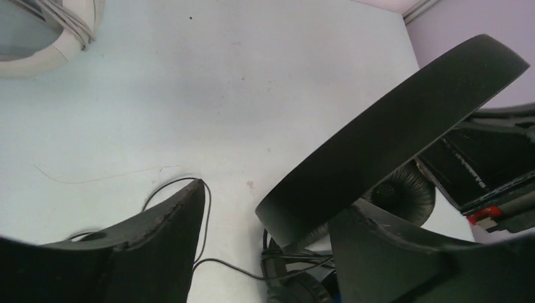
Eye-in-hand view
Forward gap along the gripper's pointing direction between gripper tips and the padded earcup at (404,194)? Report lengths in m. 0.023 metres
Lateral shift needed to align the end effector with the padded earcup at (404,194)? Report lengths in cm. 10.4 centimetres right
